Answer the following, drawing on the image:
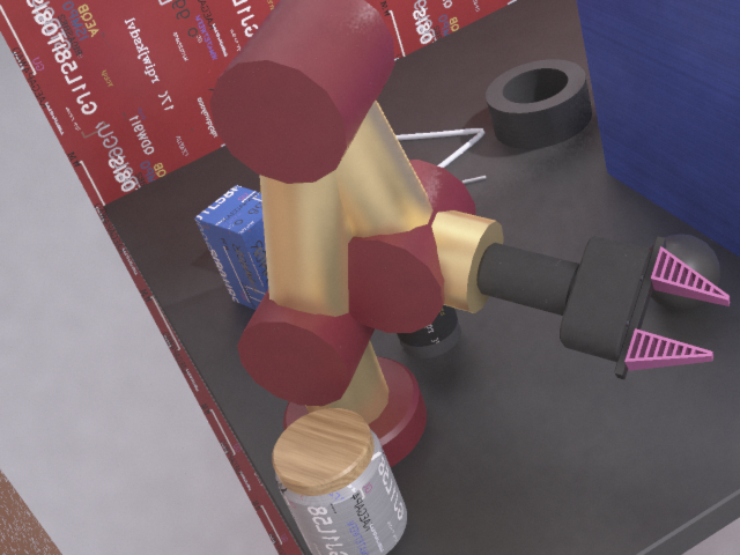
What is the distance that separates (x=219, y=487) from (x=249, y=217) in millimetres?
1165

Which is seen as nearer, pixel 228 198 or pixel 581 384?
pixel 581 384

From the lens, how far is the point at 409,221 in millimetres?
788

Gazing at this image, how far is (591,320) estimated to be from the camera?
755mm

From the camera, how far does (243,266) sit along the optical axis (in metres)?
1.090

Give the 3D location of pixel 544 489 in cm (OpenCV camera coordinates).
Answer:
(13.6, 16.6, 84.8)

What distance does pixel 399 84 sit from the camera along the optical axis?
4.720 ft

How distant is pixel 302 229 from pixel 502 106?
0.523 metres

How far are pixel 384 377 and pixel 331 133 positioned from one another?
1.064 feet

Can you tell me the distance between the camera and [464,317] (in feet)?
3.396

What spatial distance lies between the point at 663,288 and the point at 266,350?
30.2 cm

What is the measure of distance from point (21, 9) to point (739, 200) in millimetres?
825

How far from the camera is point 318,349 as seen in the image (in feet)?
2.698

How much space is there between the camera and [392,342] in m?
1.036

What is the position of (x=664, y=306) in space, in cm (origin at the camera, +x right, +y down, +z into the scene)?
(26.3, 2.6, 96.9)

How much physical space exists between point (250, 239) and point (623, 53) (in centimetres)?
39.5

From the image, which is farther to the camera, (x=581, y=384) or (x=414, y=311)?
(x=581, y=384)

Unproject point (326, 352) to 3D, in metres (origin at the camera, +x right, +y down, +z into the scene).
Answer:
(-0.033, 0.057, 0.821)

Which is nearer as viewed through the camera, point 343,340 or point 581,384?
point 343,340

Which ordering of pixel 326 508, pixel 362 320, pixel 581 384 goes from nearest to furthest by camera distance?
pixel 326 508 < pixel 362 320 < pixel 581 384

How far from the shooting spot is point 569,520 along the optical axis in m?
0.818

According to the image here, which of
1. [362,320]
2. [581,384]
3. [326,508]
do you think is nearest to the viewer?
[326,508]

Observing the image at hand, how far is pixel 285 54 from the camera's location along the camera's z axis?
664 mm
